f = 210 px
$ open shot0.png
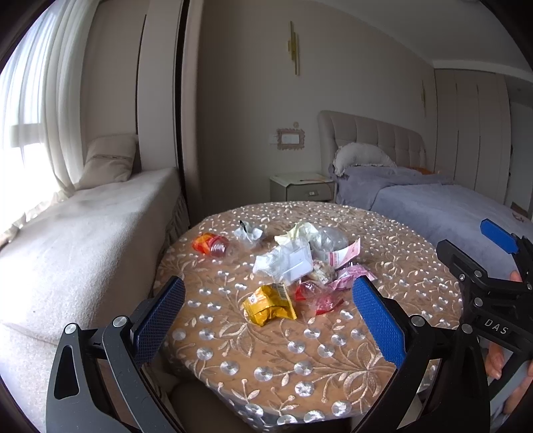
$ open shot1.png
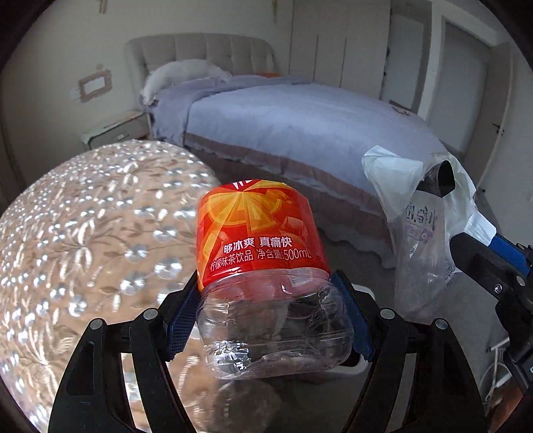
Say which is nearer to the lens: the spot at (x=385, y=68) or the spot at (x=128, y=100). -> spot at (x=128, y=100)
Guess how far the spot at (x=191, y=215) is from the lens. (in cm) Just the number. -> 20.8
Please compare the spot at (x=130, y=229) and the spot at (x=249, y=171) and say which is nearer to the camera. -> spot at (x=130, y=229)
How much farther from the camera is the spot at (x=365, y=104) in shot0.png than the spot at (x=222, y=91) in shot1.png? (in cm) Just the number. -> 77.4
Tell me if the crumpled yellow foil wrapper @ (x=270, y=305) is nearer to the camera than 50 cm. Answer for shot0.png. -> Yes
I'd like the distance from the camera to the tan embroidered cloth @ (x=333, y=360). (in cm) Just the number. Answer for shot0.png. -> 22.8
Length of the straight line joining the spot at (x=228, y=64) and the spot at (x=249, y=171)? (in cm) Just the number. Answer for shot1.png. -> 158.5
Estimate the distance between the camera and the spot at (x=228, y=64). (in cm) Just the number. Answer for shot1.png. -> 162.8
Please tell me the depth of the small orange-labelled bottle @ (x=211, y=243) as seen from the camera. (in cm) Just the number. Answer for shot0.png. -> 44.8
